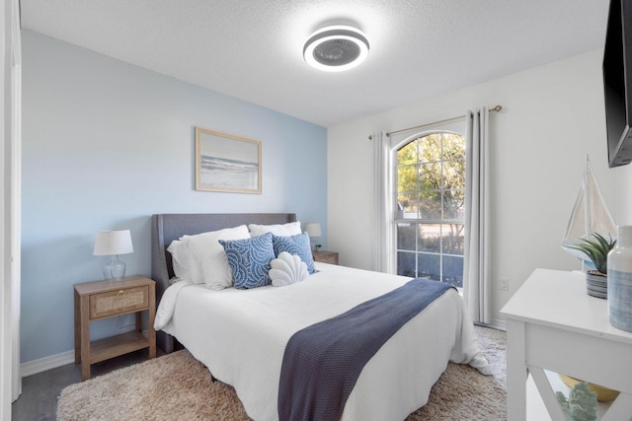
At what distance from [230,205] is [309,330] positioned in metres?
2.19

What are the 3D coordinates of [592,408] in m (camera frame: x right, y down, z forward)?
(1.02, 0.74, 1.08)

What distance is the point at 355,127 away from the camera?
413cm

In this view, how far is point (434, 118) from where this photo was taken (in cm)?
337

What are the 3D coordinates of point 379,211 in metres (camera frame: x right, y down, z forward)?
(0.82, 0.01, 3.76)

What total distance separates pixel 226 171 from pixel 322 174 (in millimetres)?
1599

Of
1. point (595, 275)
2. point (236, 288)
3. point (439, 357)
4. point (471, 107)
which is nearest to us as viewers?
point (595, 275)

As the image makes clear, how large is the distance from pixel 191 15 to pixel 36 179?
65.4 inches

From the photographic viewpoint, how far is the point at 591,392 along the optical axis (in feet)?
3.64

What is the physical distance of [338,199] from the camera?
435 cm

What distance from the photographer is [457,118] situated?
3156mm

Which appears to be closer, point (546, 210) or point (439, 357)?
point (439, 357)

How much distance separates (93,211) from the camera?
241cm

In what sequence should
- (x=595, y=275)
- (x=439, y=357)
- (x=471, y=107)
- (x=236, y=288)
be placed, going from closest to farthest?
1. (x=595, y=275)
2. (x=439, y=357)
3. (x=236, y=288)
4. (x=471, y=107)

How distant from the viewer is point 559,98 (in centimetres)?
258

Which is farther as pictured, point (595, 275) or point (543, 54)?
point (543, 54)

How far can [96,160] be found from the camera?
2.43m

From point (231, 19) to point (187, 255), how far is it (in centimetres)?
183

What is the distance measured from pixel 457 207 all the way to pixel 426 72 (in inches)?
58.6

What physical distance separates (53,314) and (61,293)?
16 cm

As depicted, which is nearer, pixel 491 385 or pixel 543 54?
pixel 491 385

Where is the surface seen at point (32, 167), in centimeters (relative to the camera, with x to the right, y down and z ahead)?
(-209, -32, 215)

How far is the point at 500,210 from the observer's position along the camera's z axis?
9.57ft
